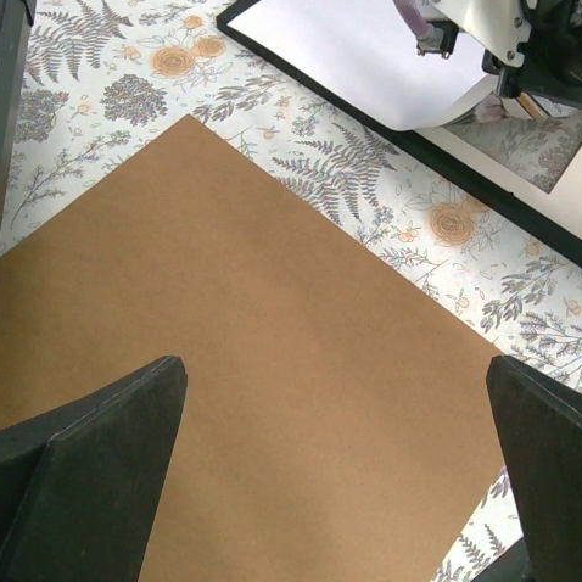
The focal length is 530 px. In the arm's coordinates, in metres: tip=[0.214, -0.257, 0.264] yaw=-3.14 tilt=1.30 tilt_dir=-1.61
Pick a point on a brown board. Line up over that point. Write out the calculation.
Brown board: at (335, 465)
Where the gripper would land: (297, 464)
Error right in the image ≈ 0.028 m
Error up in the image ≈ -0.001 m
Image right, in the arm's axes = (cos(yaw), sin(yaw)) = (cos(-3.14), sin(-3.14)) = (-1.000, -0.002)
Image up, in the arm's axes = (-sin(yaw), cos(yaw)) = (0.002, -1.000)
Move = error right * image right + error up * image up = 0.028 * (-1.000, -0.002) + (-0.001) * (0.002, -1.000) = (-0.028, 0.001) m
Target = tip + move = (0.214, -0.257) + (-0.028, 0.001) = (0.186, -0.256) m
Distance to move = sqrt((-0.028)^2 + 0.001^2) = 0.028 m
Lined up already (within 0.02 m)? 0.028 >= 0.02, so no
